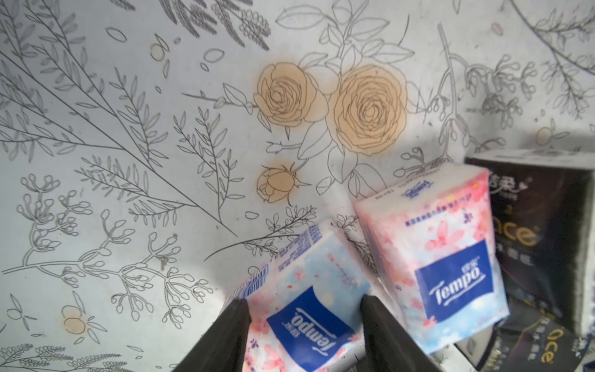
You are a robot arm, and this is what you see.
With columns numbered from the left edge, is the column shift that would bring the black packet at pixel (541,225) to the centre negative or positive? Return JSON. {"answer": "negative"}
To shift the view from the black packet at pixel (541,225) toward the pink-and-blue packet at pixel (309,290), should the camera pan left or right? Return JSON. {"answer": "left"}
